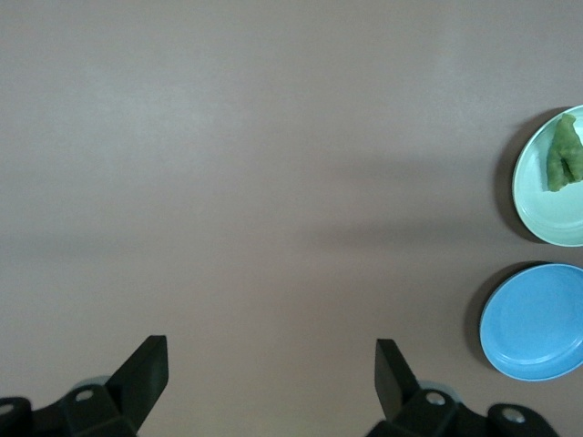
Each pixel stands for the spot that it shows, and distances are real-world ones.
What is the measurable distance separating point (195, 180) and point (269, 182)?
0.340ft

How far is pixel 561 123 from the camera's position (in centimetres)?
45.4

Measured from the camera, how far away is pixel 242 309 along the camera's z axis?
54.1 cm

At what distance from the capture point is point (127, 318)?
1.768 ft

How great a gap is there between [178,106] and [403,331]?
47.2 cm

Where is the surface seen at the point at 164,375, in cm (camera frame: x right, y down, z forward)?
(-5.6, 6.6, 15.1)

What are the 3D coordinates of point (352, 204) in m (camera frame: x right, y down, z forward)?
(0.084, -0.026, 0.510)

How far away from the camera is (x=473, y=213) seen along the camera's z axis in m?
0.519

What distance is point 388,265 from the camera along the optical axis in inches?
20.97

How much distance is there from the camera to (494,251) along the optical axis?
53.3cm

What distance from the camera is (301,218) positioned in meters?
0.513

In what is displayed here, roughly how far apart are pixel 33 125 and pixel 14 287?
0.795ft

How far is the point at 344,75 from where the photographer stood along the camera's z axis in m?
0.472

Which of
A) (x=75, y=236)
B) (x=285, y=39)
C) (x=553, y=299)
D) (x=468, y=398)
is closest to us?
(x=285, y=39)

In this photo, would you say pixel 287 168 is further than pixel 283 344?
No

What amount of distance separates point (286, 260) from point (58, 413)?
0.429 meters

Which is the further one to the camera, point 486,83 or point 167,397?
point 167,397
